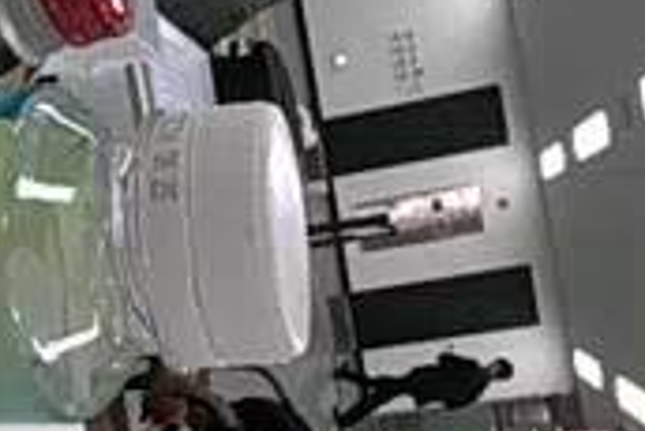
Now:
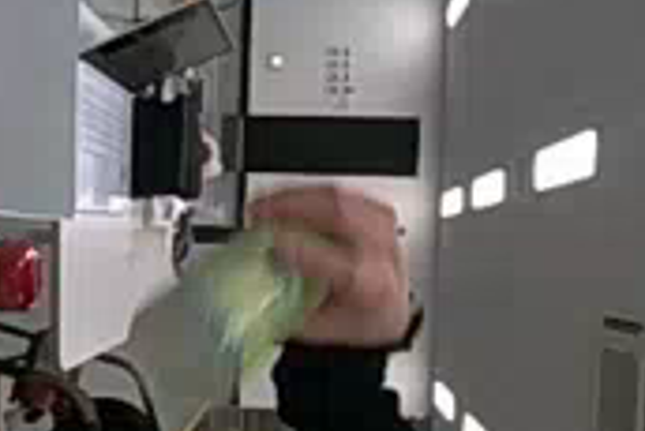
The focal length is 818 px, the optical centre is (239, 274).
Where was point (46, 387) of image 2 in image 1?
[177, 398]
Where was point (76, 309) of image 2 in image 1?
hidden
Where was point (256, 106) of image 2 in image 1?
[329, 109]
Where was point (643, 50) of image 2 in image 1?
out of view
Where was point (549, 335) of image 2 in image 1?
out of view
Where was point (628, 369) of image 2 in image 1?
out of view
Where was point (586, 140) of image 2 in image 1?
out of view
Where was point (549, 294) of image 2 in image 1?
out of view
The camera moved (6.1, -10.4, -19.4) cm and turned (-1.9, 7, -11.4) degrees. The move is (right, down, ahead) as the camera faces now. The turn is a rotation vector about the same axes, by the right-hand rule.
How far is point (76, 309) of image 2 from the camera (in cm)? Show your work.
In image 1: hidden, so can't triangulate
Depth by eye ≈ 132.3 cm
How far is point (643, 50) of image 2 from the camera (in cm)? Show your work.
In image 1: out of view, so can't triangulate
Depth by eye ≈ 385.0 cm
